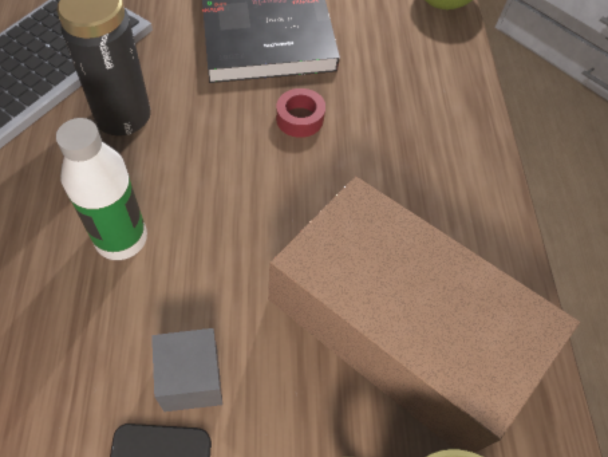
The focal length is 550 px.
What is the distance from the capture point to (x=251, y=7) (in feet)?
2.142

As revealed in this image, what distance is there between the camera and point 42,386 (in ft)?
1.396

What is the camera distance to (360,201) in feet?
1.501

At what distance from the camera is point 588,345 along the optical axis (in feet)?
4.279

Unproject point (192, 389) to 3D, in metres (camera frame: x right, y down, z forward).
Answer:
(-0.081, 0.117, 0.390)

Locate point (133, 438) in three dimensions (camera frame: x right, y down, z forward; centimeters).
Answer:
(-13.1, 16.2, 40.4)

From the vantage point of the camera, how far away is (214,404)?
16.76 inches

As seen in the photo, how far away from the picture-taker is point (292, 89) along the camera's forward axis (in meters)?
0.616

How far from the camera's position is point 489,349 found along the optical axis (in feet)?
1.313

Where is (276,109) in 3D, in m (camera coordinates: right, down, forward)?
(-0.030, -0.122, 0.578)

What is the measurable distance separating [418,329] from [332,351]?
0.088m

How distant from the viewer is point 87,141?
0.379 metres

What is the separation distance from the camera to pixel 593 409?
1.229m
